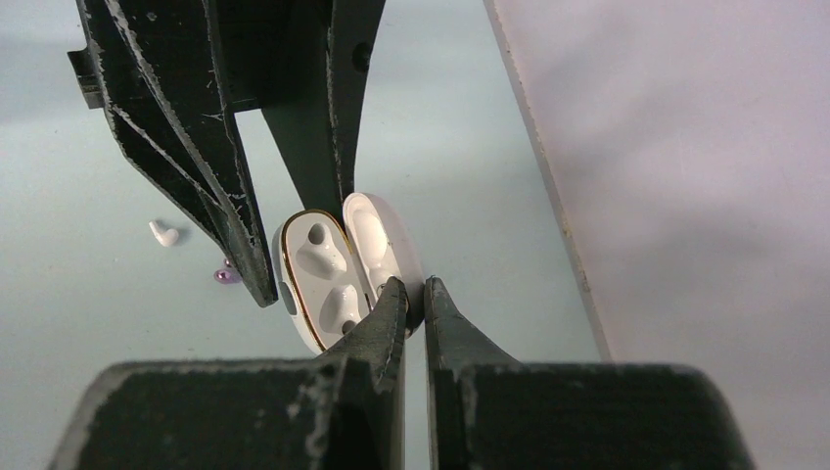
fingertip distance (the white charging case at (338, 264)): 29 mm.
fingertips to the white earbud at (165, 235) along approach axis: 181 mm.
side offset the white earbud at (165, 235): 250 mm to the left.
